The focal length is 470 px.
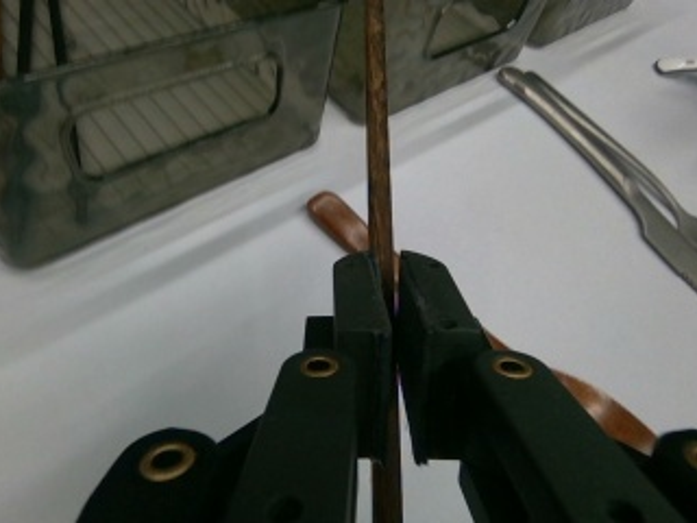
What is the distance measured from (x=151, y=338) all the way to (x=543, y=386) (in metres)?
0.15

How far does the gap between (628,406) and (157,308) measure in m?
0.19

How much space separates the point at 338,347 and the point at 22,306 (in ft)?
0.50

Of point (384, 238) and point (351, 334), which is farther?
point (384, 238)

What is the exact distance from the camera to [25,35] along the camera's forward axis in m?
0.25

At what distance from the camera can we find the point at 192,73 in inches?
6.35

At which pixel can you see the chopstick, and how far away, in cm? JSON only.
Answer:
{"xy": [380, 142], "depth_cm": 13.1}

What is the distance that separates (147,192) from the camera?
0.19 meters

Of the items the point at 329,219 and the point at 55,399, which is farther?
the point at 329,219

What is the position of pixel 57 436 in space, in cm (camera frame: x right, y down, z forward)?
(-9.4, 5.7, 15.1)

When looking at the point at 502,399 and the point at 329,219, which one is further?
the point at 329,219

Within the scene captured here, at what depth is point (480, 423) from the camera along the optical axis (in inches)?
2.68

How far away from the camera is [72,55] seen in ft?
0.82

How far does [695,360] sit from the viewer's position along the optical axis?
0.700ft

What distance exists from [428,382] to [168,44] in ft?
0.43

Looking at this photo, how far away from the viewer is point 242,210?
0.21 m

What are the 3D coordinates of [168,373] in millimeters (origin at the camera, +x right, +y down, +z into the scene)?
(-65, 40, 169)

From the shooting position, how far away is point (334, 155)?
0.24 meters
